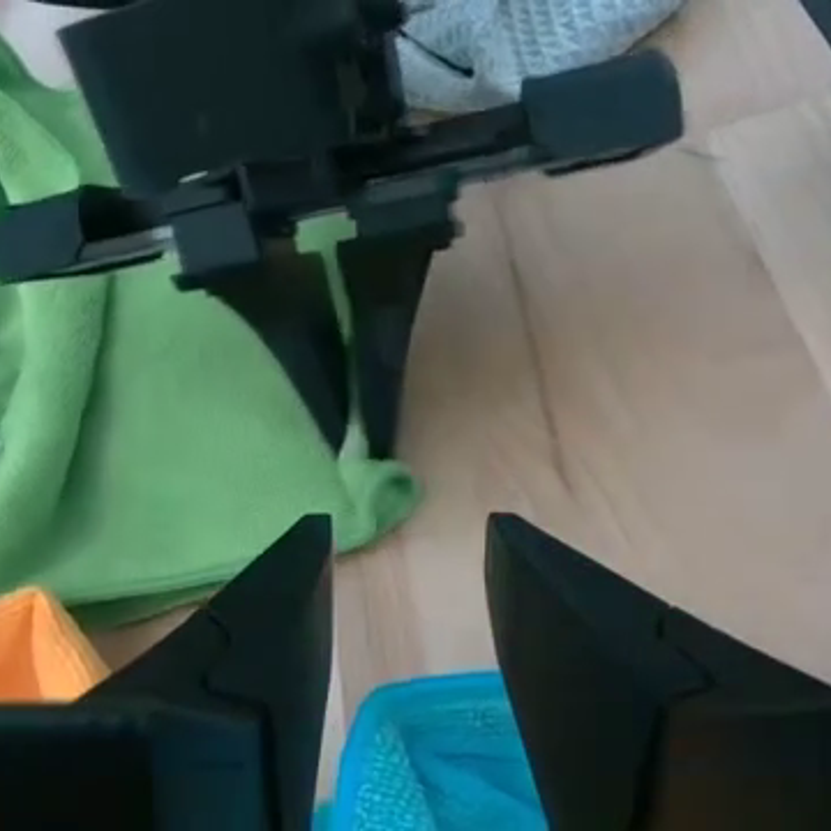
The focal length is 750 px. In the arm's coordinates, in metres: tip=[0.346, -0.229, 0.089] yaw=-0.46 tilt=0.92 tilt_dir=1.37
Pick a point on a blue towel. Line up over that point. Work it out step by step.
Blue towel: at (432, 774)
Where the gripper would land: (505, 675)
Offset right in the picture ≈ -0.017 m
Offset up in the picture ≈ -0.023 m
Picture right, in the arm's axes = (cos(yaw), sin(yaw)) = (cos(-0.46), sin(-0.46)) = (0.896, -0.444)
Picture up, in the arm's axes = (-sin(yaw), cos(yaw)) = (0.444, 0.896)
Move = offset right × picture right + offset up × picture up = -0.017 × (0.896, -0.444) + (-0.023) × (0.444, 0.896) = (-0.025, -0.013) m
Goal = tip + move = (0.346, -0.229) + (-0.025, -0.013) = (0.321, -0.242) m
Distance to move = √((-0.025)² + (-0.013)²) = 0.028 m
Already lined up (within 0.02 m)? 0.028 ≥ 0.02, so no
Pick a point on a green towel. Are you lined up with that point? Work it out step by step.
Green towel: at (165, 462)
Where the gripper would land: (505, 675)
Offset right in the picture ≈ -0.104 m
Offset up in the picture ≈ 0.076 m
Picture right, in the arm's axes = (cos(yaw), sin(yaw)) = (cos(-0.46), sin(-0.46)) = (0.896, -0.444)
Picture up, in the arm's axes = (-sin(yaw), cos(yaw)) = (0.444, 0.896)
Move = offset right × picture right + offset up × picture up = -0.104 × (0.896, -0.444) + 0.076 × (0.444, 0.896) = (-0.059, 0.114) m
Goal = tip + move = (0.346, -0.229) + (-0.059, 0.114) = (0.287, -0.115) m
Distance to move = √((-0.059)² + 0.114²) = 0.128 m
Lined up (within 0.02 m)? 0.128 ≥ 0.02, so no
